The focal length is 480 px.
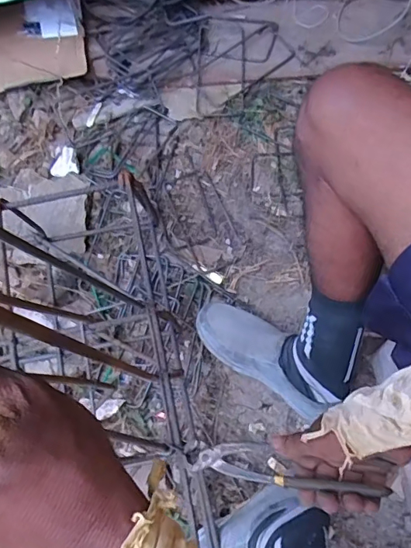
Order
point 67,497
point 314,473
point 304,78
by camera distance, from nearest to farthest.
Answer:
point 67,497 → point 314,473 → point 304,78

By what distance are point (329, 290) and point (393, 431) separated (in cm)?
19.8

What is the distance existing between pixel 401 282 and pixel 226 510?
445mm

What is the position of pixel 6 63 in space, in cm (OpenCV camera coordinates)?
(-37.3, -39.4, 90.9)

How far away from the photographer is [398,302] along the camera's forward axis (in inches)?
18.73

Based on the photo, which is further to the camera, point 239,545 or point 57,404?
point 239,545

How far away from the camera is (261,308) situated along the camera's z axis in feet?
2.662

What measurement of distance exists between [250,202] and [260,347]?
0.284m

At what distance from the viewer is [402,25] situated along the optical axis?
0.897m

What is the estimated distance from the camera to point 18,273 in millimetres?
838

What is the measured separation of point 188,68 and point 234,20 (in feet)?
0.453

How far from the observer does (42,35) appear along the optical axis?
94.6 centimetres

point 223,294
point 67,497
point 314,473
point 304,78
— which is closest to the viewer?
point 67,497

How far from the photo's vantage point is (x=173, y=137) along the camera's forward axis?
0.925 meters

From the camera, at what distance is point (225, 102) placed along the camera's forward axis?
0.915 metres

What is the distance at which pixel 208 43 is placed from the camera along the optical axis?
95.8 centimetres

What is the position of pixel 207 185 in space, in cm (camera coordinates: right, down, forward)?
(0.4, -16.3, 88.9)

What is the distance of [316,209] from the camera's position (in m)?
0.533

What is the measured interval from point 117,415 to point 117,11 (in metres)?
0.783

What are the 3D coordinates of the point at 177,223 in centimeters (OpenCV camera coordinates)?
(-5.1, -9.1, 86.3)

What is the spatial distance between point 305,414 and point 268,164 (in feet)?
1.456

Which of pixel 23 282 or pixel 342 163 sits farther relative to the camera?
pixel 23 282

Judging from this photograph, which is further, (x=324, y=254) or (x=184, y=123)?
(x=184, y=123)
